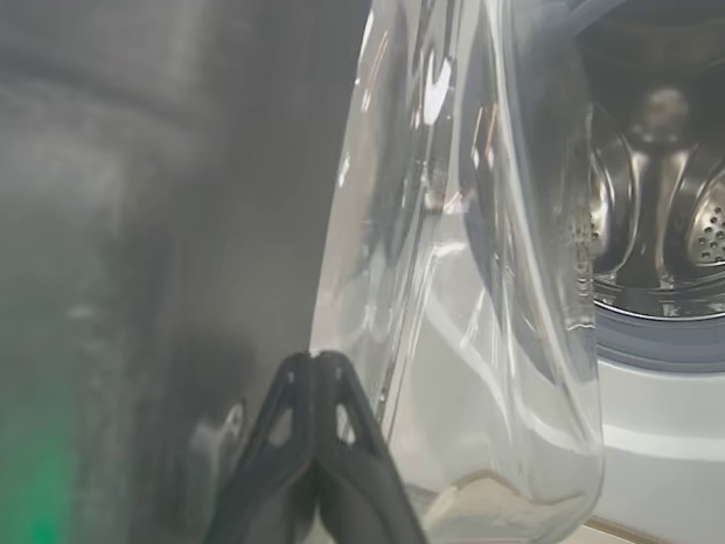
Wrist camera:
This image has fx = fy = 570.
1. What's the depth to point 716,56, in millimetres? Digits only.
423
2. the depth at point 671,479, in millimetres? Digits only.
528
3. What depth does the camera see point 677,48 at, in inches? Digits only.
16.9
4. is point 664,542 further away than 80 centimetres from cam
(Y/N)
N
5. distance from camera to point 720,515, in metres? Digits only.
0.526
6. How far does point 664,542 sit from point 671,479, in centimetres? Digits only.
7.6
